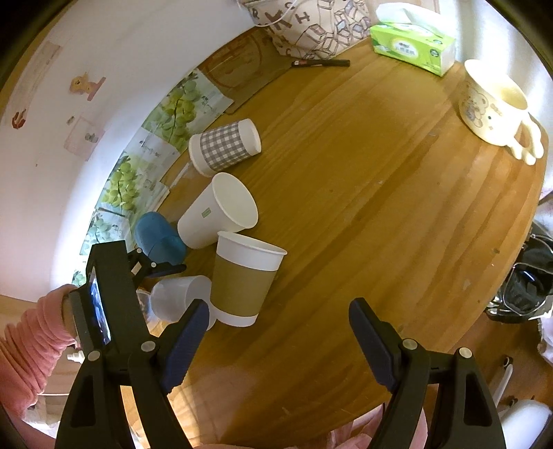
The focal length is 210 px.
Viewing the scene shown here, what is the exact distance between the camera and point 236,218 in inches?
8.75

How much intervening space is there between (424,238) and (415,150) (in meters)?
0.106

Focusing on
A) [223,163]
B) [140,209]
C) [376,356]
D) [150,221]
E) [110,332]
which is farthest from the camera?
[140,209]

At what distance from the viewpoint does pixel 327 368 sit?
0.190 m

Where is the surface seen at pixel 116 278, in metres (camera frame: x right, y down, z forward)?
(-0.138, 0.029, 0.140)

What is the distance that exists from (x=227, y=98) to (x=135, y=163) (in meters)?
0.241

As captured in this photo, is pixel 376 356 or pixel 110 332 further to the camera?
pixel 110 332

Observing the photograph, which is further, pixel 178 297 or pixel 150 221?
pixel 150 221

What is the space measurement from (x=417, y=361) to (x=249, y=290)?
156mm

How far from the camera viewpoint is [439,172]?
0.587ft

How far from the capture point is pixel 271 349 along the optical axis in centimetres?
22.1

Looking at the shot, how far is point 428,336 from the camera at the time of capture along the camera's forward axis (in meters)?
0.155

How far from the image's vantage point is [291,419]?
18.9cm

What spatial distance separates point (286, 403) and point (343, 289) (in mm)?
151

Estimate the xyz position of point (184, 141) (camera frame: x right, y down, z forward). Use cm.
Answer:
(-20.8, -22.4, 39.3)

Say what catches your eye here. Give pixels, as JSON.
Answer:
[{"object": "patterned bag", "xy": [311, 24]}]

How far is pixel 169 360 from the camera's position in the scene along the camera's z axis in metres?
0.065

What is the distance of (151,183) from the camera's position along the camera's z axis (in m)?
0.416
